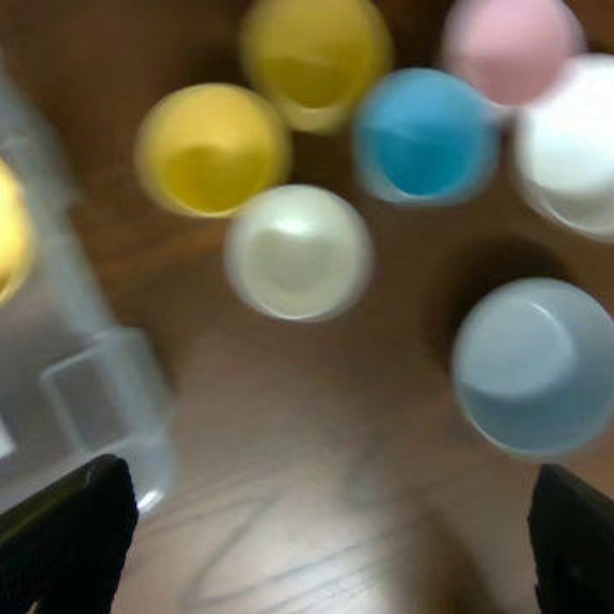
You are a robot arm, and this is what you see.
Question: Would cropping away the left half of this picture keep the light blue bowl at (539, 360) in view?
Answer: Yes

Question: Which border of the frame, left or right, lies furthest from the container at (40, 377)?
Answer: Right

Question: After the wrist spins the camera 180 degrees about its viewing axis, where does the container at (40, 377) appear, right or left?
Answer: Right

